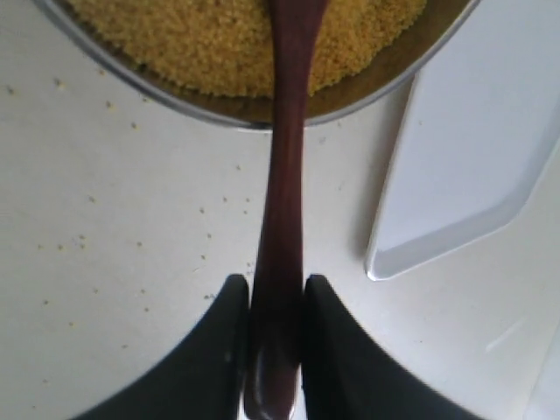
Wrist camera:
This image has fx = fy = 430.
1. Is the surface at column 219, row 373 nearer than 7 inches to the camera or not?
yep
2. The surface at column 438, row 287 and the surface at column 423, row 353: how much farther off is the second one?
The gap is 2.9 inches.
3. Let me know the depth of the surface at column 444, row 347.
Its depth is about 20.3 inches.
